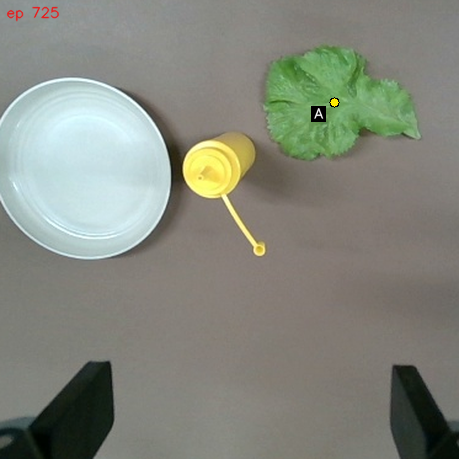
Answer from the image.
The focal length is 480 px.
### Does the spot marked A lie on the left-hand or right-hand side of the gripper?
right

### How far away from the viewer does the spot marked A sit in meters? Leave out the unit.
0.498

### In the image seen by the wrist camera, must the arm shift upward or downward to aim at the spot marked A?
up

